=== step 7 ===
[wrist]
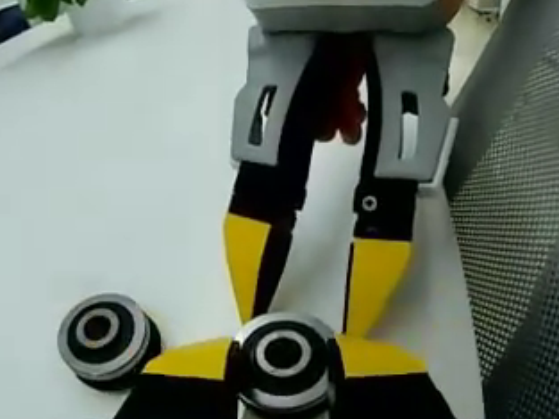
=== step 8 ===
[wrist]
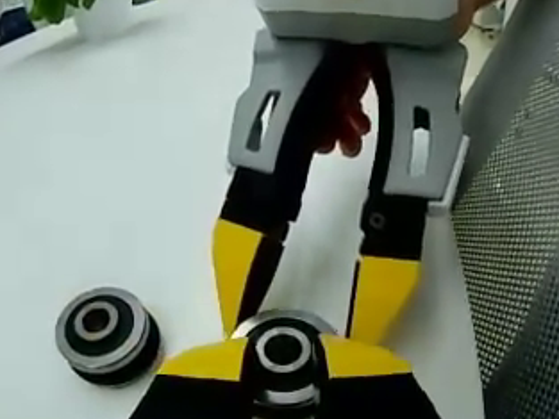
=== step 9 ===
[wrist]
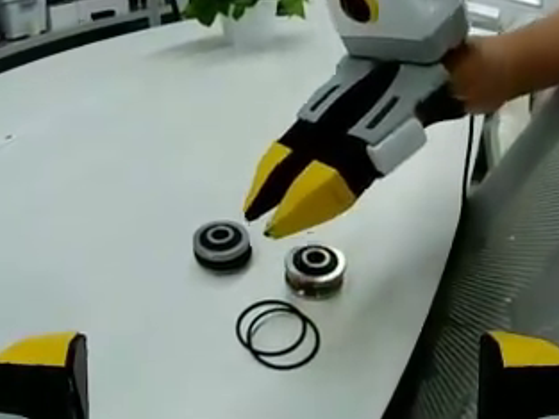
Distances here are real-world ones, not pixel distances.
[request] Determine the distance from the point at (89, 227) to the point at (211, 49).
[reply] I'd say 705 mm.
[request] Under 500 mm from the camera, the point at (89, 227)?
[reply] yes
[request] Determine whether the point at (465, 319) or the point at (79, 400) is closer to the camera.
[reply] That would be the point at (79, 400).
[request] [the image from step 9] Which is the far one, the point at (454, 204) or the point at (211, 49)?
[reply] The point at (211, 49) is more distant.
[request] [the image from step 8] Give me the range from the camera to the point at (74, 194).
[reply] The point at (74, 194) sits about 240 mm away.
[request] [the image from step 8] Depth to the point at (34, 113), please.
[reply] Its depth is about 375 mm.
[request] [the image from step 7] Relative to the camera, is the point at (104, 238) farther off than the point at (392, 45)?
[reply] yes
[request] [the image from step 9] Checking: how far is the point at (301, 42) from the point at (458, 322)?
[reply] I get 895 mm.
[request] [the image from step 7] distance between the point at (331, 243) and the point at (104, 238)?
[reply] ~130 mm
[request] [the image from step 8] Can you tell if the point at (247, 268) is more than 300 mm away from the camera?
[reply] no
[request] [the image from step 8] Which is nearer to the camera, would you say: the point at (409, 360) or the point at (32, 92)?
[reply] Closer: the point at (409, 360)
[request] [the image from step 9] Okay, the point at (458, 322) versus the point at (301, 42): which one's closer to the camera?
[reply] The point at (458, 322), I think.
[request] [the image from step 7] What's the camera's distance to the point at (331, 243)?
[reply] It's 195 mm away.
